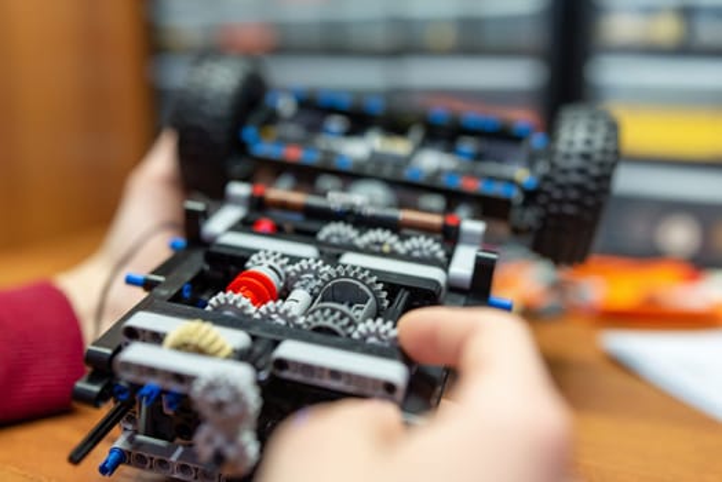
- the small gear located at (x=197, y=339) overall length: 21 mm
- object length the lego tire located at (x=575, y=183): 69 mm
- the white gear located at (x=358, y=277) actual length: 24 mm
